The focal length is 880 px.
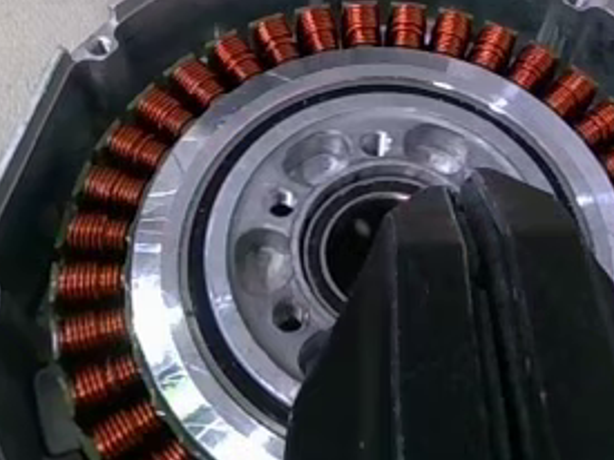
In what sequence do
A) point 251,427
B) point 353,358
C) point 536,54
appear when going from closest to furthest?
point 353,358 < point 251,427 < point 536,54

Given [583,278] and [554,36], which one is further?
[554,36]

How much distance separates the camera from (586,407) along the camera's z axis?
60 mm

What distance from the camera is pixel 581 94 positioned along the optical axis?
0.117 m

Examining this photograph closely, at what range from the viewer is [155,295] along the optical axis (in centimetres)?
10.4

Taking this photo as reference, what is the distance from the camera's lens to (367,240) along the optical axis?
0.355 ft

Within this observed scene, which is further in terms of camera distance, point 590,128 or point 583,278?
point 590,128

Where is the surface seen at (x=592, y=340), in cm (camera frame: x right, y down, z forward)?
(2.2, 0.8, 6.6)

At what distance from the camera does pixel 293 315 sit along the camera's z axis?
0.105 meters

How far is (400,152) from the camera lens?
0.365 ft

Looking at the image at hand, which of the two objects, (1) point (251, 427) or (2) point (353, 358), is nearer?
(2) point (353, 358)

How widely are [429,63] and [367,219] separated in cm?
2.4

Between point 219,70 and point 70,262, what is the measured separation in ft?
0.106

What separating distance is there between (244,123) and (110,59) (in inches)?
0.76

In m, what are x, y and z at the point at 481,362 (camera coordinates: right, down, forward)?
(0.013, 0.010, 0.066)

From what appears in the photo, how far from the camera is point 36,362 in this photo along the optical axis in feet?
0.358

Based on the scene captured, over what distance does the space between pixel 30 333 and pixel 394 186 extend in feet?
0.154

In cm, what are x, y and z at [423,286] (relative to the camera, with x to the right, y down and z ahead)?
(1.0, 0.5, 7.2)

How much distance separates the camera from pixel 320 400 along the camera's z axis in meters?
0.068

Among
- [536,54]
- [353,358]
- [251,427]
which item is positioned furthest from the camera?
[536,54]

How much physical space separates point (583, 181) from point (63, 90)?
66mm

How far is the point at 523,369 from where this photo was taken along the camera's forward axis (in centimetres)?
6.4
